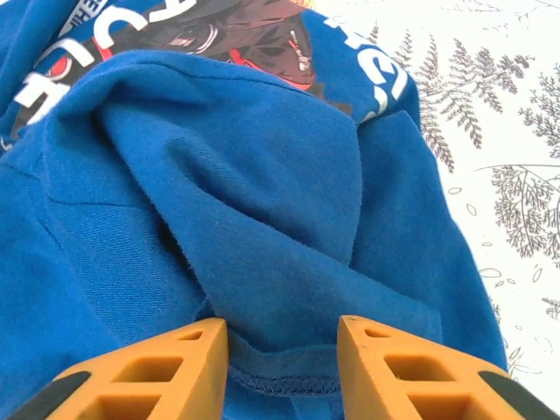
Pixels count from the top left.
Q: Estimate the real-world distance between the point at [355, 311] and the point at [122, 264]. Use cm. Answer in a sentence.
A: A straight line from the point at [355, 311] to the point at [122, 264] would be 6.7 centimeters long.
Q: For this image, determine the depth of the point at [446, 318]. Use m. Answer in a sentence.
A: The estimated depth of the point at [446, 318] from the camera is 0.141 meters.
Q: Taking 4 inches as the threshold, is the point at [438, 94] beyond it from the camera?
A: yes
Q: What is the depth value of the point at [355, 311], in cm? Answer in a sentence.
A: The point at [355, 311] has a depth from the camera of 10.0 centimeters.
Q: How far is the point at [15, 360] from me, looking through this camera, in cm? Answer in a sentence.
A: From where the picture was taken, the point at [15, 360] is about 12.8 centimeters away.
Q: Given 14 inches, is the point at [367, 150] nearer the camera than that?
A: yes
